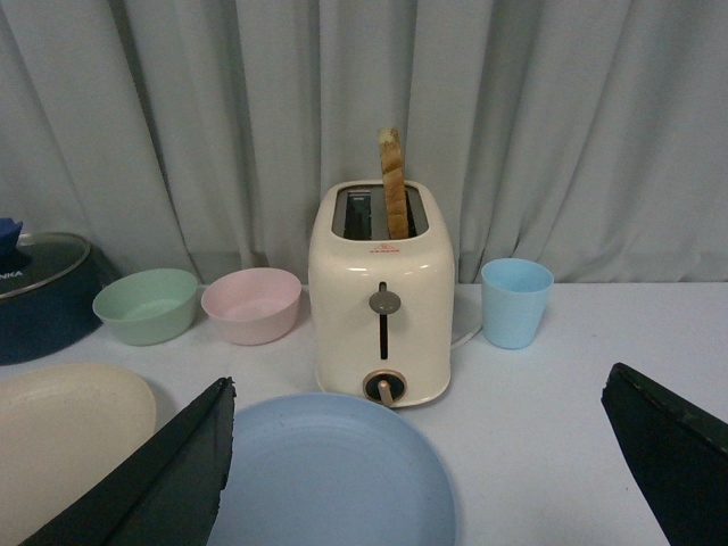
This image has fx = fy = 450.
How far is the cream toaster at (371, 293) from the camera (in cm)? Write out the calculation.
Real size: about 12.1 cm
Edges: (309, 293), (453, 293)
Size in the image = 453 - 309 = 144 px
Distance from the camera = focal length * real size / size in the image = 450 * 12.1 / 144 = 37.8 cm
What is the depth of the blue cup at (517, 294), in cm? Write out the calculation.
Real size: about 10.3 cm
Edges: (517, 258), (517, 348)
Size in the image = 348 - 258 = 90 px
Distance from the camera = focal length * real size / size in the image = 450 * 10.3 / 90 = 51.5 cm
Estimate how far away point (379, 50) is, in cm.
45.9
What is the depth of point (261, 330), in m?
0.51
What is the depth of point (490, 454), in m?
0.39
